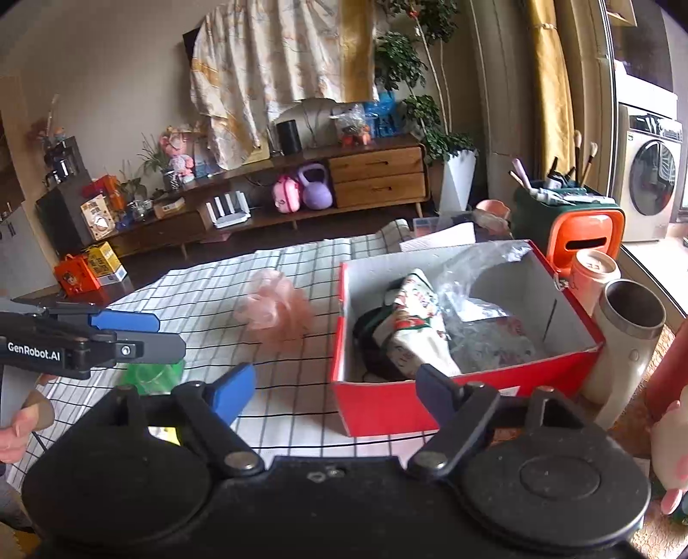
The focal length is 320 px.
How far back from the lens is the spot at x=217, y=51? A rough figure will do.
around 137 centimetres

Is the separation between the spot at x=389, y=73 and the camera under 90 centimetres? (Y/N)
N

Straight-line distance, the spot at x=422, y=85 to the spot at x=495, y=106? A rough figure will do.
around 40 centimetres

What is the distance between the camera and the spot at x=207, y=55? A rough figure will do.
around 136 centimetres

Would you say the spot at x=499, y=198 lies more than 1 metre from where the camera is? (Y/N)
Y

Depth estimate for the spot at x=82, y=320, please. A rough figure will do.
around 18 centimetres

